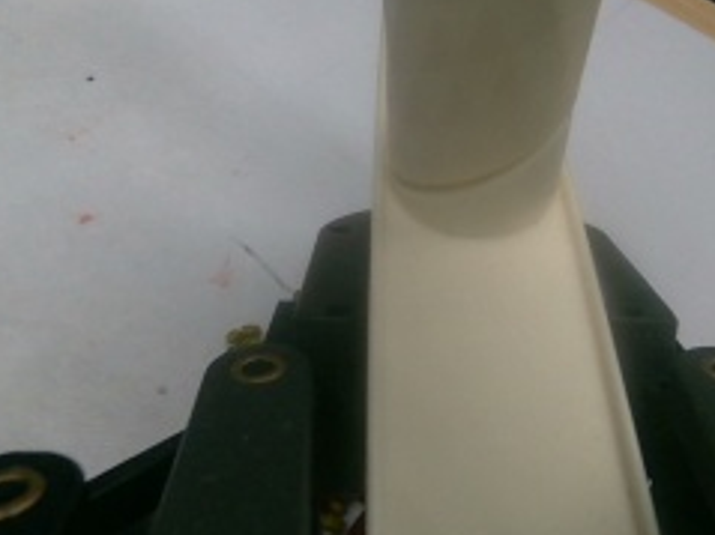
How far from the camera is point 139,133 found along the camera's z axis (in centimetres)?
21.7

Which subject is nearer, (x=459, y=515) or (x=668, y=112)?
(x=459, y=515)

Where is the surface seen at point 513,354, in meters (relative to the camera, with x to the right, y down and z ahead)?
(0.019, 0.010, 0.077)

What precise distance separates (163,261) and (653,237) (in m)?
0.172

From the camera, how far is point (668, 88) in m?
0.301

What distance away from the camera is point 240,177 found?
0.213 meters

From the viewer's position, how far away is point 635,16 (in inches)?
13.34

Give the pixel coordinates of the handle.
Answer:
(489, 70)

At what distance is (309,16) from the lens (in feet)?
0.907

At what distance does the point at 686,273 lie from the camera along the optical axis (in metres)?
0.226

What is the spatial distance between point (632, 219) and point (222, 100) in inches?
6.20

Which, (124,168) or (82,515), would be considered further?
(124,168)

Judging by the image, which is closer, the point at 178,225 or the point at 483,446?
the point at 483,446

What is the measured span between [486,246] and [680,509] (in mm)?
39

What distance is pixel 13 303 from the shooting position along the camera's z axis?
0.173m

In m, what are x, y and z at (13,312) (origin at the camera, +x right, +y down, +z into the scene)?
(-0.087, 0.011, 0.171)

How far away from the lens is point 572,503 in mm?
66

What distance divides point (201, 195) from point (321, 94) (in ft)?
0.228
